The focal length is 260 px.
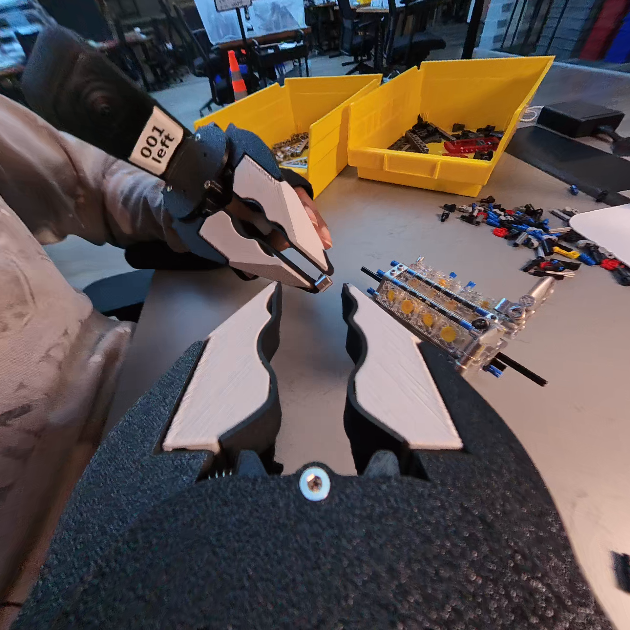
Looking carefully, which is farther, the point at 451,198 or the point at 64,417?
the point at 451,198

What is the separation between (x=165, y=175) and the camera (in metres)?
0.21

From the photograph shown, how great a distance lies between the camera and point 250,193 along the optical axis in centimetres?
17.3

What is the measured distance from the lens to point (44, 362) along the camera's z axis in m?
0.20

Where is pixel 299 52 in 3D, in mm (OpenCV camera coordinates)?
(-122, -2049, 2067)

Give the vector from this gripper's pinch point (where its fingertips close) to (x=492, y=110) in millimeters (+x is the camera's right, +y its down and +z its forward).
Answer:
(330, -366, 339)

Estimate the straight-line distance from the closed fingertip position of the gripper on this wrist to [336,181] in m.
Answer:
0.37

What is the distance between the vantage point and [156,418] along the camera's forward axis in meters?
0.07

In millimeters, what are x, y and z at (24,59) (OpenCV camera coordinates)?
(-2595, -2287, 2363)

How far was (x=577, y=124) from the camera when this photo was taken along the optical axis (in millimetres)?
441

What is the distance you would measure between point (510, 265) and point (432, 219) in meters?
0.12

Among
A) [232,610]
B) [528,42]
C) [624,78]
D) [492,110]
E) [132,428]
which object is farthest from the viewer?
[528,42]

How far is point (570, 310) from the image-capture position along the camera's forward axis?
0.24 m

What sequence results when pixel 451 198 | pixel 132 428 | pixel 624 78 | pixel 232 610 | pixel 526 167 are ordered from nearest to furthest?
pixel 232 610
pixel 132 428
pixel 451 198
pixel 526 167
pixel 624 78

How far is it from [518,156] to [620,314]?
1.115 ft

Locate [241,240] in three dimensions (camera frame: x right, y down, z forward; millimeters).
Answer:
(-49, -49, 174)

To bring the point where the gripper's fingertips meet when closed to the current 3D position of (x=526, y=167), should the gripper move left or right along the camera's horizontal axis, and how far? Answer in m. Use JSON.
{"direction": "right", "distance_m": 0.328}

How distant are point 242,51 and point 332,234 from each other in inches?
110.99

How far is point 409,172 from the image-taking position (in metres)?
0.38

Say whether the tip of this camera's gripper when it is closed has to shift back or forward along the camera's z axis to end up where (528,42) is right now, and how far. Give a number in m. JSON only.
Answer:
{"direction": "forward", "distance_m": 3.761}

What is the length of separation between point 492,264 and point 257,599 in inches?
13.08

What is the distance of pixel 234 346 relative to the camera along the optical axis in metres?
0.09

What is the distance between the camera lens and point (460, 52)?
387.5 cm

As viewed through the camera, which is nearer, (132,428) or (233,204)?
(132,428)

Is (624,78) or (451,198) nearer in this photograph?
(451,198)

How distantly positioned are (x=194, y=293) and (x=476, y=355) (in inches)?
11.40

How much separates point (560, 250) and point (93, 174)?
1.707 feet
